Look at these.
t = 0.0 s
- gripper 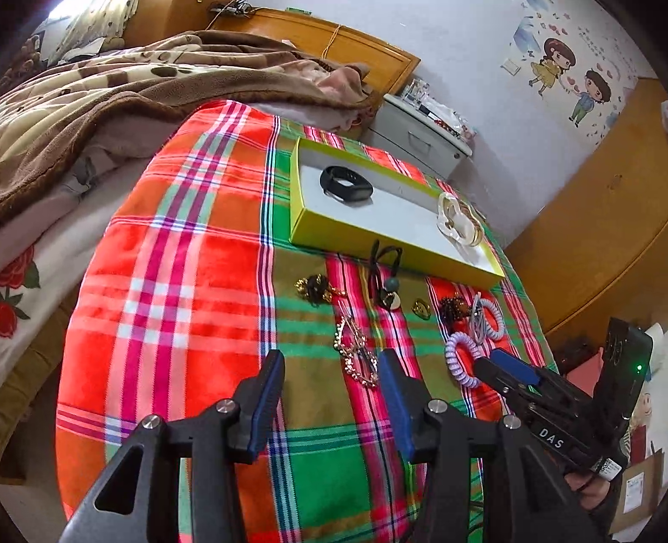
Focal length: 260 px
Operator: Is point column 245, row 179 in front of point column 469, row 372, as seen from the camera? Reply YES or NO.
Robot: NO.
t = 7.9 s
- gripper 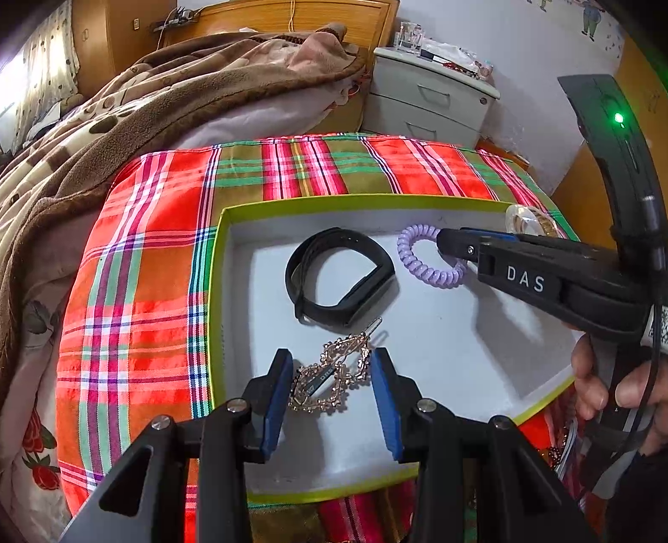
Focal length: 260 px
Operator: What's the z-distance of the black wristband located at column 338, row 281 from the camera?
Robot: 15.6 cm.
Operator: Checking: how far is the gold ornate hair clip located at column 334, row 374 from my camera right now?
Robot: 12.2 cm.
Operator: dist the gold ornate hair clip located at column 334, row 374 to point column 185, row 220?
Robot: 15.1 cm.
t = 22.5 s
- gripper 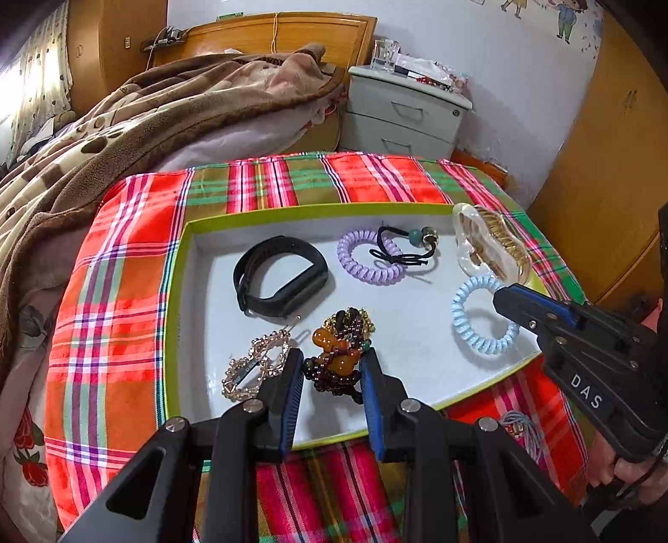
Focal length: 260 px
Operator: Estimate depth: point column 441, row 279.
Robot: 20.1 cm.
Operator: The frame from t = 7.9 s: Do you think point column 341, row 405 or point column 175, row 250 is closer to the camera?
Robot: Point column 341, row 405.
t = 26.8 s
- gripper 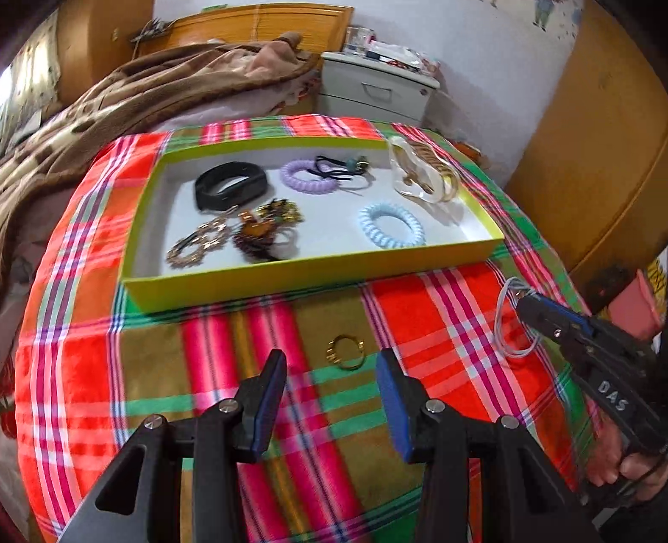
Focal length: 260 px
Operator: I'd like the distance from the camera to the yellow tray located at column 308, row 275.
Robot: 14.5 cm.
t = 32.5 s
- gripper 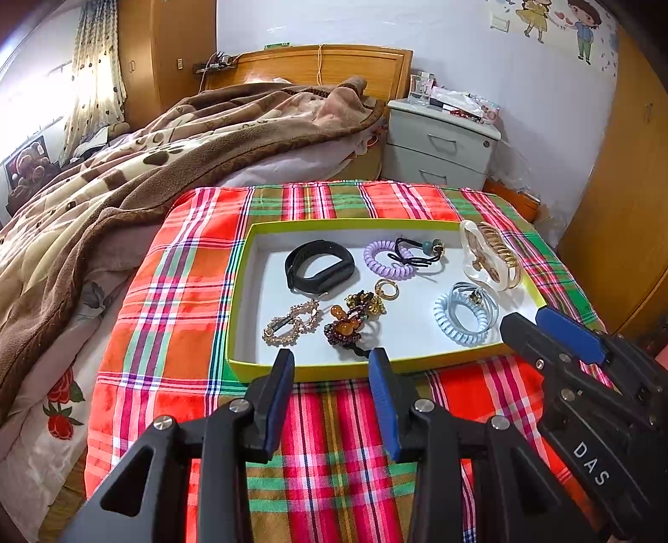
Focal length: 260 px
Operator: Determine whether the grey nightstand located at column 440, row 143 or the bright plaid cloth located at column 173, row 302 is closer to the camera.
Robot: The bright plaid cloth.
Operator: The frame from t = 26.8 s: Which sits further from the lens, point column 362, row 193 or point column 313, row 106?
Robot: Point column 313, row 106.
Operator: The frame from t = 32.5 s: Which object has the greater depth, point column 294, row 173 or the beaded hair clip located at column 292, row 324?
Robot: Point column 294, row 173.
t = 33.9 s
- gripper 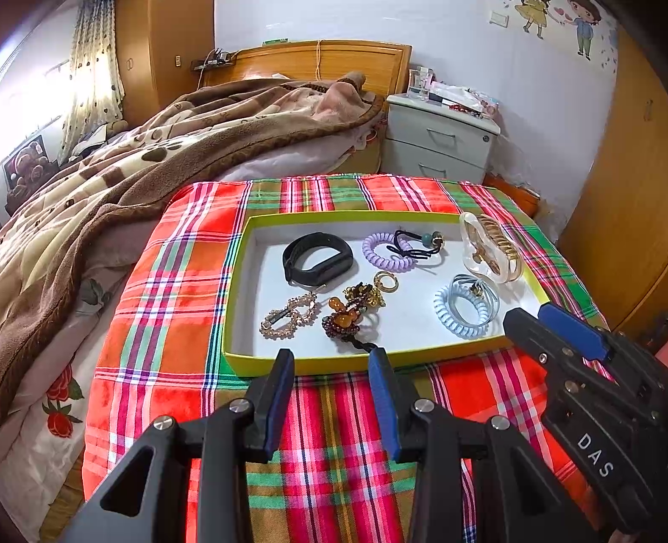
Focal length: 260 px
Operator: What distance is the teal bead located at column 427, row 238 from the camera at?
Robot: 26.6 cm.
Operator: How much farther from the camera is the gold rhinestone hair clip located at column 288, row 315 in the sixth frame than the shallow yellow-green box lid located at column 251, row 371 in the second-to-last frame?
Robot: 5.0 cm.
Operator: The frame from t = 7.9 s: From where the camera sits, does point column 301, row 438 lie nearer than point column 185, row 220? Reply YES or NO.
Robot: YES.
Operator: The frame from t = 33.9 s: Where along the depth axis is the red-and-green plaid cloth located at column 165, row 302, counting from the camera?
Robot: 20.1 cm.
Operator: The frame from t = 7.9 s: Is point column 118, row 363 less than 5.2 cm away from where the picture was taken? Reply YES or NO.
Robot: NO.
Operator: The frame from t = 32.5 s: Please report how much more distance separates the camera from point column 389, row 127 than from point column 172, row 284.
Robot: 59.0 cm.
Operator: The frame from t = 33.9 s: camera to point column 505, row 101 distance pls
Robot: 83.6 cm.
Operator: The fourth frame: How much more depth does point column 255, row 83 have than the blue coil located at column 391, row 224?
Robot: 27.7 cm.
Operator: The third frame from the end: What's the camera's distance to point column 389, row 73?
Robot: 66.2 cm.
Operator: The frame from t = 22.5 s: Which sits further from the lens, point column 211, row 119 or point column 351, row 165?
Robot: Point column 211, row 119.
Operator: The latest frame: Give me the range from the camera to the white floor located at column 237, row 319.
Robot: 17.8 cm.
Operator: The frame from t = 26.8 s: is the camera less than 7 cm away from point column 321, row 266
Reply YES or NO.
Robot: NO.
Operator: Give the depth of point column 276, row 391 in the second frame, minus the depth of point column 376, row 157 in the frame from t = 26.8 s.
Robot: -17.4 cm.
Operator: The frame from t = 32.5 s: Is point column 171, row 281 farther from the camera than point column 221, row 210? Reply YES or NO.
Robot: NO.
